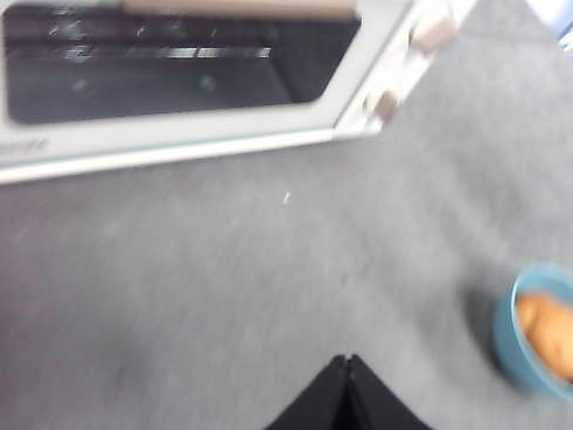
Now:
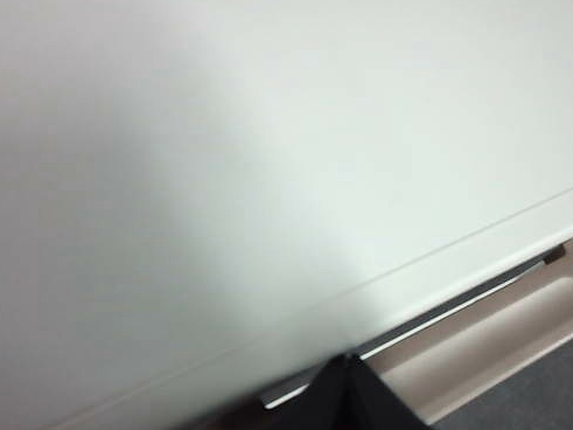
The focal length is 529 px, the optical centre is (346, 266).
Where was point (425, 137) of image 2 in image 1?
out of view
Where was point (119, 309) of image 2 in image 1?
out of view
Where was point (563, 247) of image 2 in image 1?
out of view
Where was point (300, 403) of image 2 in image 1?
on the gripper
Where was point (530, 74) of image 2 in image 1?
out of view
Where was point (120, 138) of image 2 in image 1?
out of view
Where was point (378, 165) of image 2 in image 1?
out of view
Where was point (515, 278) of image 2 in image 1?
out of view
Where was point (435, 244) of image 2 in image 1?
out of view
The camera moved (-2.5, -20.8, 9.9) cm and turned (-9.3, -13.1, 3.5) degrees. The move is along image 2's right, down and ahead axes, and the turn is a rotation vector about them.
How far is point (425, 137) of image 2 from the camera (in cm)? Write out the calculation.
Same point in image 1: out of view, so can't triangulate
Depth by eye ≈ 13.2 cm
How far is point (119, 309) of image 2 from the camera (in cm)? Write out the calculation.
Same point in image 1: out of view, so can't triangulate
Depth by eye ≈ 10.9 cm
